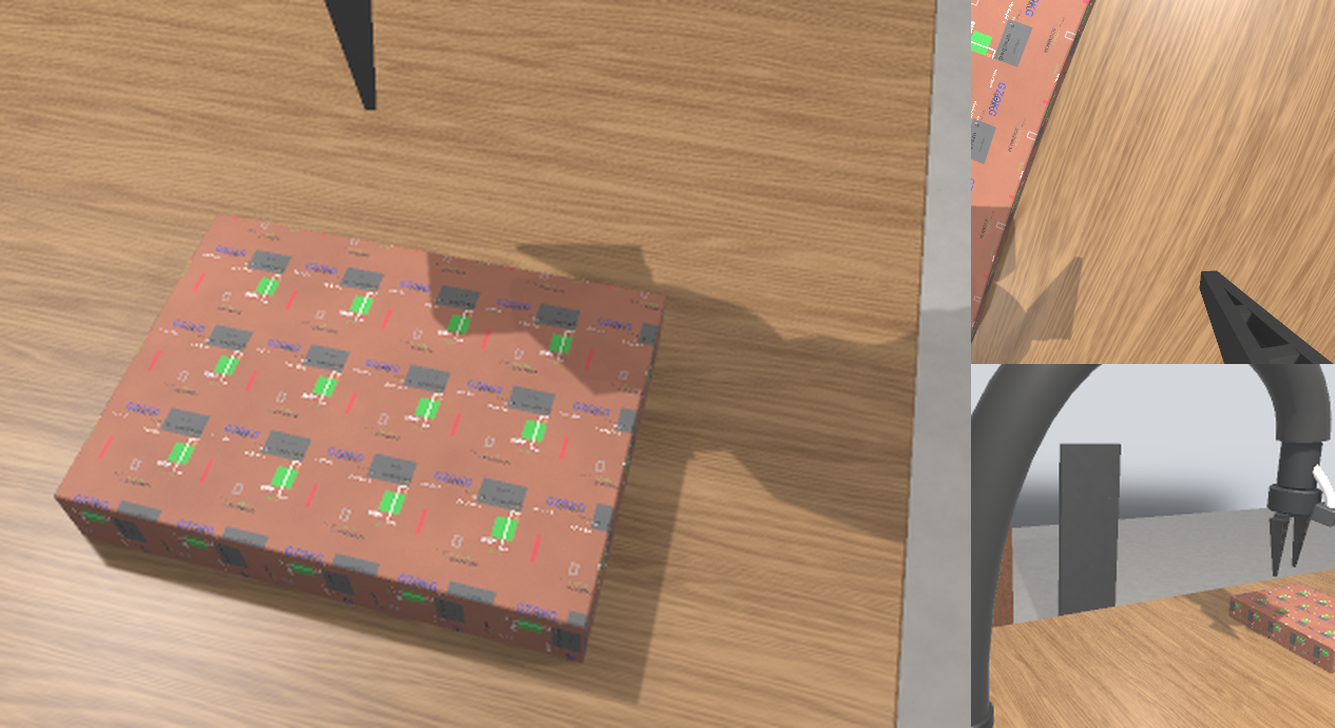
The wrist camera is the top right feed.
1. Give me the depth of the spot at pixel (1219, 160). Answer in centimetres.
Estimated at 24.2 centimetres.
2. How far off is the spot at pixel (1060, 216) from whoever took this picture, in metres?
I'd estimate 0.239 metres.
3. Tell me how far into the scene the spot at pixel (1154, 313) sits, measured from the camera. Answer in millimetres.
Maybe 270 millimetres.
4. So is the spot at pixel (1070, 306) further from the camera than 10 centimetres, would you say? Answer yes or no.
yes
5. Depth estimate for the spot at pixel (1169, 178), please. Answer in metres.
0.241 metres or so.
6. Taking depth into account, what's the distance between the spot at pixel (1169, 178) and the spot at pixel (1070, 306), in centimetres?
roughly 11.3 centimetres
